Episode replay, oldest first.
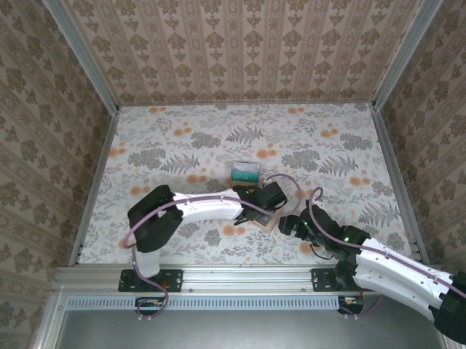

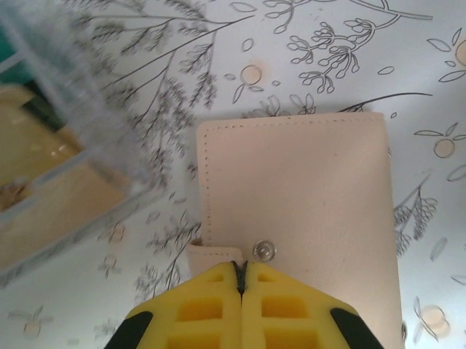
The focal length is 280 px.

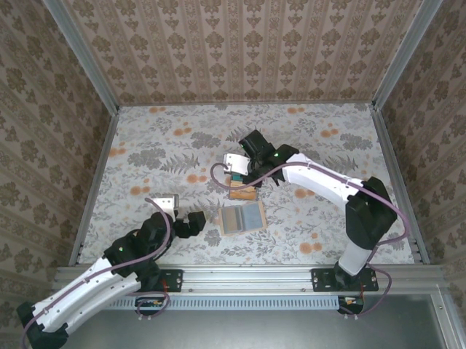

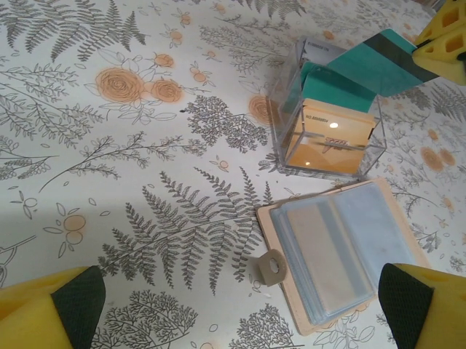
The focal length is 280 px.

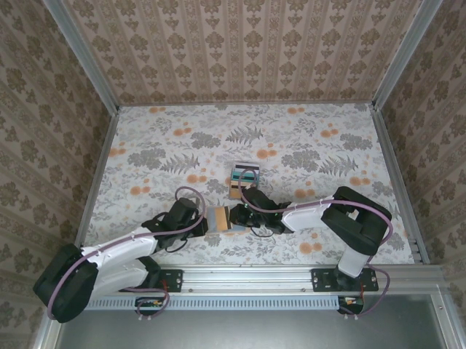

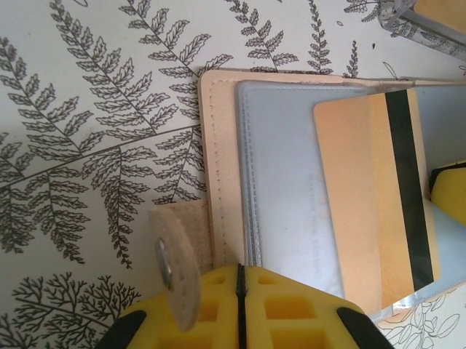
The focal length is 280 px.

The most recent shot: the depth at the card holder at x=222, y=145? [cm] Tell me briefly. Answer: Approximately 9.2 cm.
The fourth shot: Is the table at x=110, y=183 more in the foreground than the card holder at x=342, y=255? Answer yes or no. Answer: yes
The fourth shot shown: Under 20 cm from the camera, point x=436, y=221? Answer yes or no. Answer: no
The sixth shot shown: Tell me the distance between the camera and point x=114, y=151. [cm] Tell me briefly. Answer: Around 8.2 cm.
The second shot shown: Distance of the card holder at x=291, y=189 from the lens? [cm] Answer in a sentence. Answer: I'd estimate 11.2 cm.
